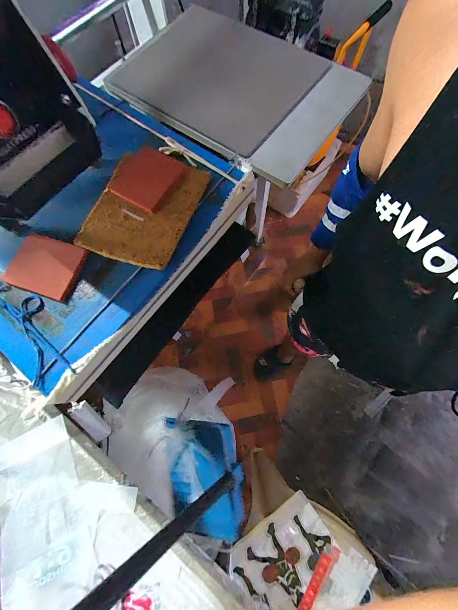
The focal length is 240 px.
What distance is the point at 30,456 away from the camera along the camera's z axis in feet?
1.611

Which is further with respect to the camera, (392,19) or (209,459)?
(392,19)

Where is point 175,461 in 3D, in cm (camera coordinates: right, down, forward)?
(-16.4, 47.7, 72.1)

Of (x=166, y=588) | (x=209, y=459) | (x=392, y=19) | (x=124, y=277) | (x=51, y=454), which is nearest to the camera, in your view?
(x=124, y=277)

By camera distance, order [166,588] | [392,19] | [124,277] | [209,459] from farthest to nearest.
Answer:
[392,19] > [209,459] > [166,588] > [124,277]

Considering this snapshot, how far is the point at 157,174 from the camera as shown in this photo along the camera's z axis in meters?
0.348

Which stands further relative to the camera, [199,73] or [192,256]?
[199,73]

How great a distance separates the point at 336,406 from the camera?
129.6cm

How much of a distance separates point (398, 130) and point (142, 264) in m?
0.295

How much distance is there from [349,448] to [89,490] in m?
1.277

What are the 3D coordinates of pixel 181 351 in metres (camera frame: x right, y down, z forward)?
(-0.257, 0.253, 1.286)

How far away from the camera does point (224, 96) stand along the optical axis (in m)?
1.024

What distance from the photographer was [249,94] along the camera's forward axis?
3.295 feet

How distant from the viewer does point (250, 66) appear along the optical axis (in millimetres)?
936

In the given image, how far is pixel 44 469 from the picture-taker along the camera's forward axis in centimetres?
48.5

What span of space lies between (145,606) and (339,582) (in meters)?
0.591

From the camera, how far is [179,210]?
33.3 cm

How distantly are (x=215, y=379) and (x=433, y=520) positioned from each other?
1.216 meters

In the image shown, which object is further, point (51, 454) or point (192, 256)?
point (51, 454)

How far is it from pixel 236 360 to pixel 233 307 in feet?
0.999

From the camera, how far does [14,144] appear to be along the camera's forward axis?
0.221 meters

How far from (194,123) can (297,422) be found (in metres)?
1.556

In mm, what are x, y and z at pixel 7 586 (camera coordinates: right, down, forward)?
(-393, 500, 419)
